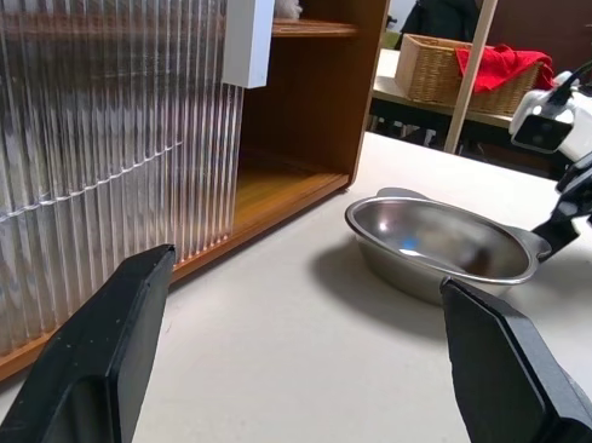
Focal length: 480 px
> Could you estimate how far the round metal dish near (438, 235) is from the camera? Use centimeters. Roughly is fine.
It's 41cm away.
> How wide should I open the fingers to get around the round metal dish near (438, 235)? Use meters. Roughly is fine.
Around 0.13m, I'd say.
